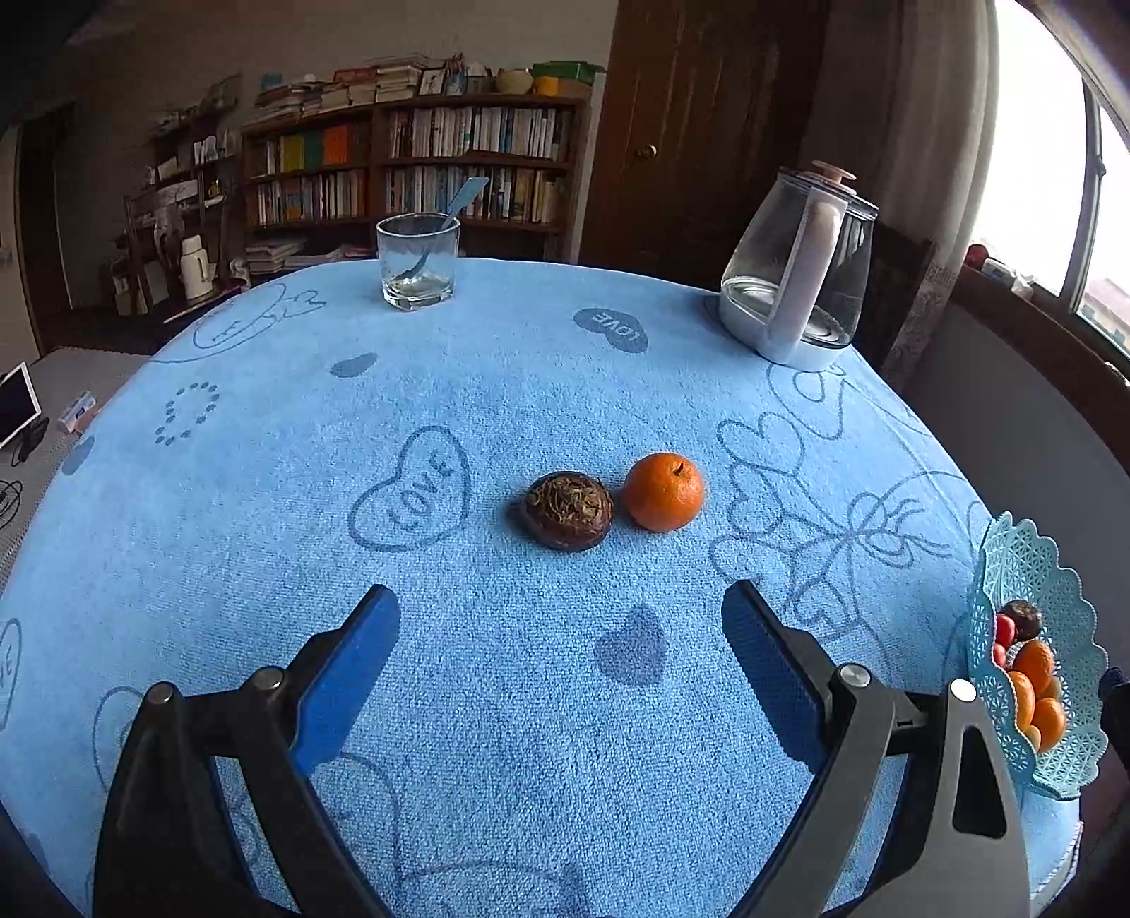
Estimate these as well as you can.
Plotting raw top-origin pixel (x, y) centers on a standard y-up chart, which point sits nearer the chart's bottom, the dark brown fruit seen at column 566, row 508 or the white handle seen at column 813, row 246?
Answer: the white handle
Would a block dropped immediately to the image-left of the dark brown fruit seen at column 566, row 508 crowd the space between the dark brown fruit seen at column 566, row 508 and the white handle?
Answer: no
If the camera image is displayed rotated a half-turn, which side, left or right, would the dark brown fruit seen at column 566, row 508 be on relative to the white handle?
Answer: right
